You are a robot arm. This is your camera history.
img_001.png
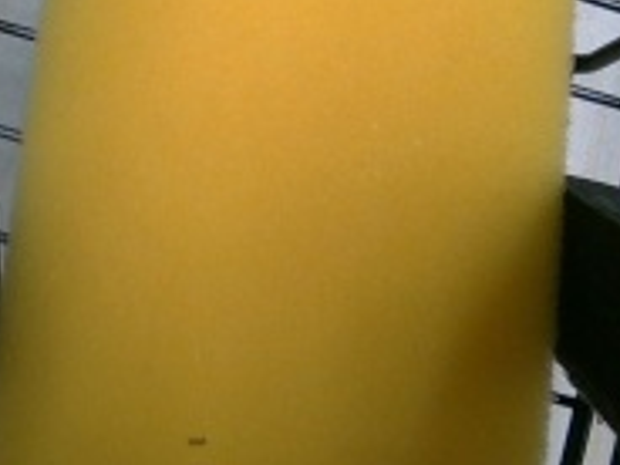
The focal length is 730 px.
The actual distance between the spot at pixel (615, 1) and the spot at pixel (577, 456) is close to 3.7 inches.
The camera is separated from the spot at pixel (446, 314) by 3.2 inches.
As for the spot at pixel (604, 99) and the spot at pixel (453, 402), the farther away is the spot at pixel (604, 99).
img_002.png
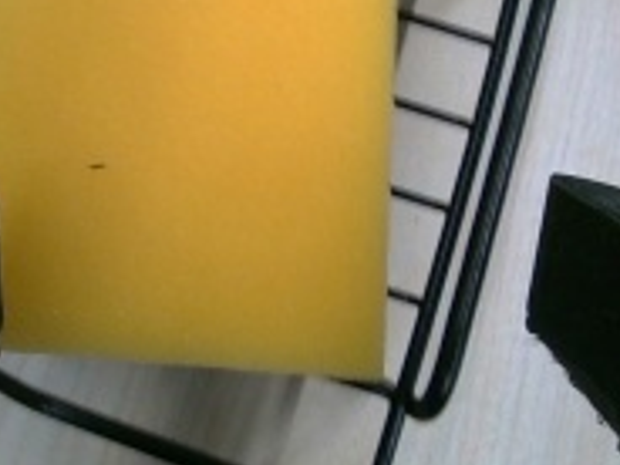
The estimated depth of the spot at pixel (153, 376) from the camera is 6.4 inches.
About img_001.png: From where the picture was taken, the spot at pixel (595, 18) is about 6.7 inches away.
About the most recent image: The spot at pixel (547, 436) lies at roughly 6.8 inches from the camera.
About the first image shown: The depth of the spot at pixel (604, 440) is 6.6 inches.
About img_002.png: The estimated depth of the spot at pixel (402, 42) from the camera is 7.1 inches.
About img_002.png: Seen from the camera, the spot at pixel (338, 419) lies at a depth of 6.6 inches.
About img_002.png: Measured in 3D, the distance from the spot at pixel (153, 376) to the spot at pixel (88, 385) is 0.6 inches.
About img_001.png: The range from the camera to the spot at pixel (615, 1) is 6.4 inches.
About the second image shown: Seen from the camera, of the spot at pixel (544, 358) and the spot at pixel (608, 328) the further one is the spot at pixel (544, 358).
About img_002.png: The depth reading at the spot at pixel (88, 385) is 6.3 inches.
